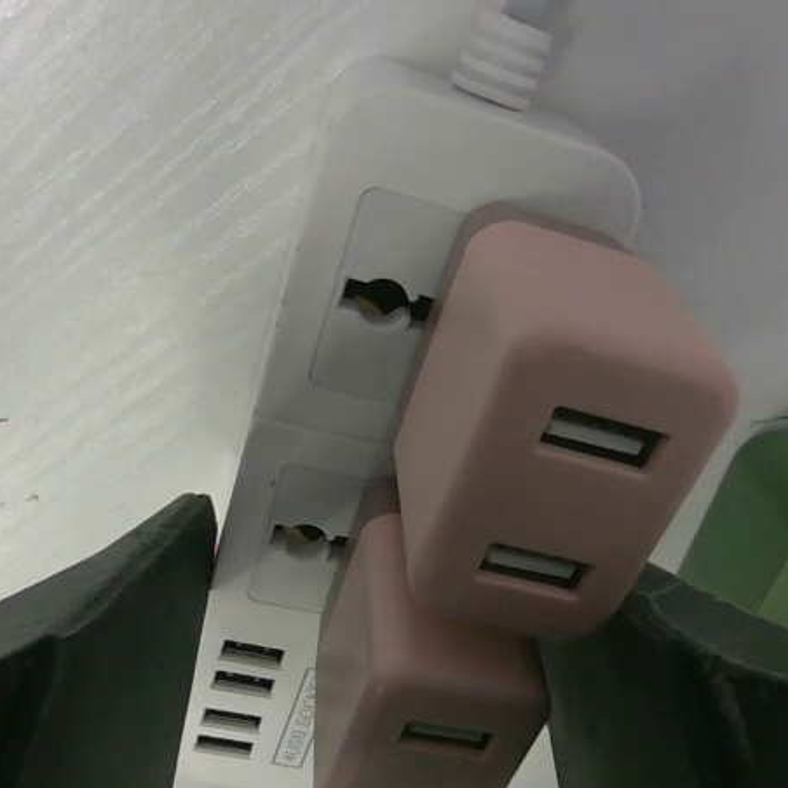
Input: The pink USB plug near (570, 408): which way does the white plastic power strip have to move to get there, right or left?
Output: right
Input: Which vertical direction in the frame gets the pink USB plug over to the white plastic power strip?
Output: up
